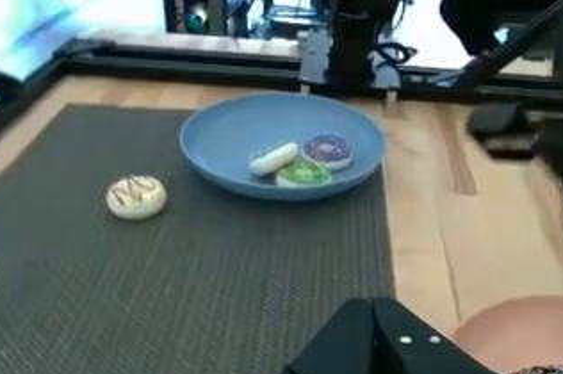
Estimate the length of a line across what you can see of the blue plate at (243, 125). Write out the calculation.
Real size ~ 19.9 cm
Edges: (182, 146), (383, 146)
Size in the image = 383 - 182 = 201 px
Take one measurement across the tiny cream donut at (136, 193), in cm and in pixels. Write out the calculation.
Real size ~ 5.0 cm
Edges: (106, 198), (166, 198)
Size in the image = 166 - 106 = 60 px
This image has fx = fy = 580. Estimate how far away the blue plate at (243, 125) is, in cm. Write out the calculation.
Depth = focal length * real size / size in the image = 580 * 19.9 / 201 = 57.4 cm
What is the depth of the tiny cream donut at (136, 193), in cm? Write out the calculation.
Depth = focal length * real size / size in the image = 580 * 5.0 / 60 = 48.3 cm
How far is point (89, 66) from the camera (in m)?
0.754
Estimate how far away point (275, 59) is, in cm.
80.8
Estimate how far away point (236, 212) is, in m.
0.509
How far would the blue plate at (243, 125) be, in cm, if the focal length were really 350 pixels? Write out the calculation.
Depth = focal length * real size / size in the image = 350 * 19.9 / 201 = 34.7 cm
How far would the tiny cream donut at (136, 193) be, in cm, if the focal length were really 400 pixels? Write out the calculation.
Depth = focal length * real size / size in the image = 400 * 5.0 / 60 = 33.3 cm
